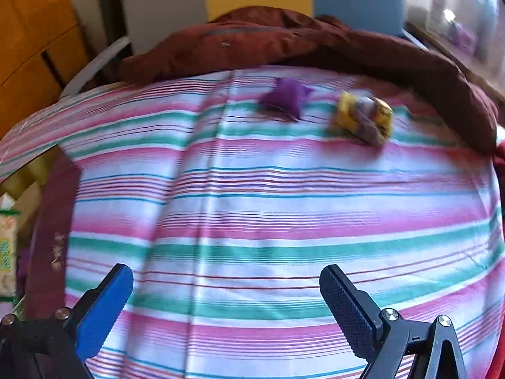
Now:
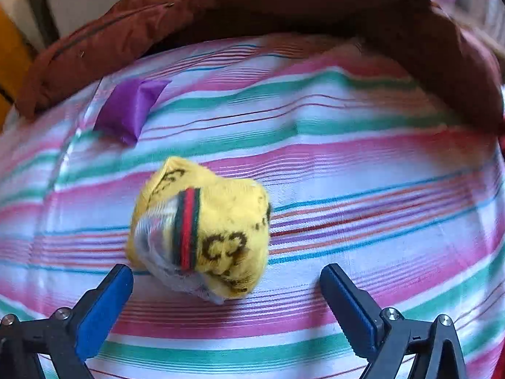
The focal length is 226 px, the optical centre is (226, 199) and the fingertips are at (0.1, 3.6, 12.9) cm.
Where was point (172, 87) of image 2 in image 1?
[315, 93]
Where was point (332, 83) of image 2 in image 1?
[403, 115]
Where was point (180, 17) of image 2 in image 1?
[307, 46]
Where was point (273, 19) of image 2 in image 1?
[360, 65]
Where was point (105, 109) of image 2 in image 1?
[276, 91]
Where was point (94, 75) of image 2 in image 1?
[228, 65]
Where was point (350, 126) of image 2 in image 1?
[413, 139]
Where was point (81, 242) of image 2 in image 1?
[264, 175]
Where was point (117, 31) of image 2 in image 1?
[258, 37]
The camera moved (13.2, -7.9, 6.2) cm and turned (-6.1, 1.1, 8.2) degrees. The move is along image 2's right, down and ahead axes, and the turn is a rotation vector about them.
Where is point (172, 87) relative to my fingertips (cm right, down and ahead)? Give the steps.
In image 1: (315, 93)
Lens distortion: too large to triangulate
Depth ≈ 18.3 cm
Right of the camera ≈ -4.9 cm
Down from the camera ≈ -10.2 cm
From the fingertips = (right, down, depth) - fingertips = (-4.9, -10.2, 18.3) - (0.1, 3.6, 12.9) = (-5.0, -13.8, 5.4) cm
Between the fingers? no
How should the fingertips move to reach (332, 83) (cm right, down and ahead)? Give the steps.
In image 1: (403, 115)
Lens distortion: too large to triangulate
Depth ≈ 14.3 cm
Right of the camera ≈ 8.2 cm
Down from the camera ≈ -8.9 cm
From the fingertips = (right, down, depth) - fingertips = (8.2, -8.9, 14.3) - (0.1, 3.6, 12.9) = (8.1, -12.5, 1.4) cm
Between the fingers? no
